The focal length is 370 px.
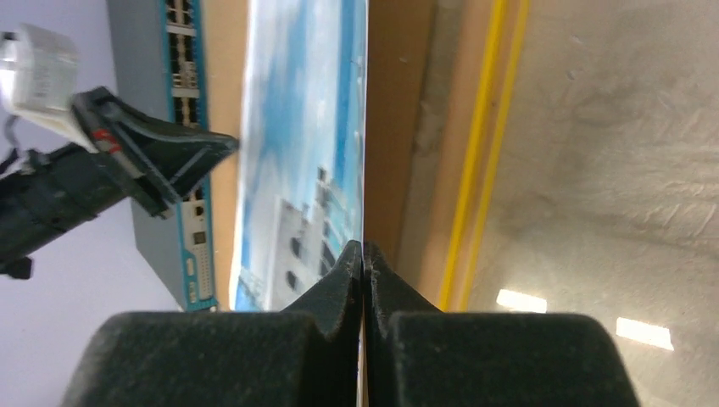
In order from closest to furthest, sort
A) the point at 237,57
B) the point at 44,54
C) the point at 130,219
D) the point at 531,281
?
the point at 531,281
the point at 44,54
the point at 237,57
the point at 130,219

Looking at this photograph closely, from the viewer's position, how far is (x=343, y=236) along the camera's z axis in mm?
264

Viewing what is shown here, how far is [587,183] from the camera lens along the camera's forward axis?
0.481 feet

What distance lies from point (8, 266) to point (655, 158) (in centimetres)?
40.5

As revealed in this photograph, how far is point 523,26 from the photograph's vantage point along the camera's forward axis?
0.15m

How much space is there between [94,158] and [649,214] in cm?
32.4

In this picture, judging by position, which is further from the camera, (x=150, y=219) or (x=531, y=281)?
(x=150, y=219)

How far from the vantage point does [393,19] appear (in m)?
0.20

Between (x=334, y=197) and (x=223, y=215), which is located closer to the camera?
(x=334, y=197)

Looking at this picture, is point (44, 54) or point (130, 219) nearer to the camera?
point (44, 54)

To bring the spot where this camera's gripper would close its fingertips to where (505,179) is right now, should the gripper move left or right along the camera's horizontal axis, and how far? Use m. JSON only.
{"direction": "right", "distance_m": 0.067}

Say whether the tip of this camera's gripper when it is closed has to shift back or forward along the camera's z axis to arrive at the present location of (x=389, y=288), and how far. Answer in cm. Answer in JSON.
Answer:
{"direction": "back", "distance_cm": 5.7}

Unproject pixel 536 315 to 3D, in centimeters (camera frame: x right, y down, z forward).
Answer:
(1.6, 1.0, 3.4)

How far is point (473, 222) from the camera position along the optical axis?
0.19 meters

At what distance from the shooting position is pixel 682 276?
0.13m

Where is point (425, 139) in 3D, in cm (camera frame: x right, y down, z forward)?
(3.2, -3.9, 20.3)

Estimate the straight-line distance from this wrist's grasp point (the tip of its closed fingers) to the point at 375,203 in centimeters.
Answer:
9.1

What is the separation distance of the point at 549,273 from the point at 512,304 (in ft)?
0.09

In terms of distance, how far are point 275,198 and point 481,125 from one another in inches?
8.33

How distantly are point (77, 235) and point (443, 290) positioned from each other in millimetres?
673

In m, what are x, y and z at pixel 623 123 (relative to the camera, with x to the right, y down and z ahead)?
(0.095, -0.032, 0.134)

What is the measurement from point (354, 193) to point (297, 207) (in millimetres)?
81

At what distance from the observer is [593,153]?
0.469 feet

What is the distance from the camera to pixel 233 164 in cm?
39.8

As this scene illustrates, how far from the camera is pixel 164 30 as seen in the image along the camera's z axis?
39.3cm

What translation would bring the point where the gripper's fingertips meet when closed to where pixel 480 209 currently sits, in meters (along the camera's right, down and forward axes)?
(0.059, -0.016, 0.034)

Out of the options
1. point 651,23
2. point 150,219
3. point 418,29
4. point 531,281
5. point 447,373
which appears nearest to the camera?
point 447,373
